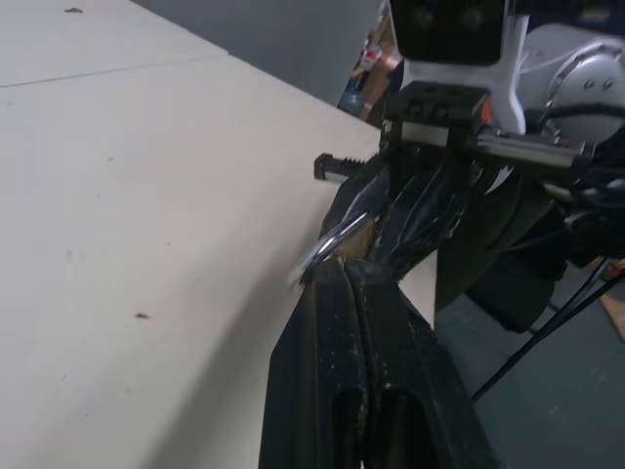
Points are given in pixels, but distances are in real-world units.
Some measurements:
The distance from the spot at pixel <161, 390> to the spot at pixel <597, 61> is ten inches.
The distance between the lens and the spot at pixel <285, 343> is three inches.
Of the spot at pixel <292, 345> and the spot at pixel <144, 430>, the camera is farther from the spot at pixel <144, 430>.
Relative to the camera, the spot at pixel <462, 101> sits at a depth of five inches.
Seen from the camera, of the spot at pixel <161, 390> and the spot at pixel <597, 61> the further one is the spot at pixel <597, 61>.
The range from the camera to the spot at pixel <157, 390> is six inches.
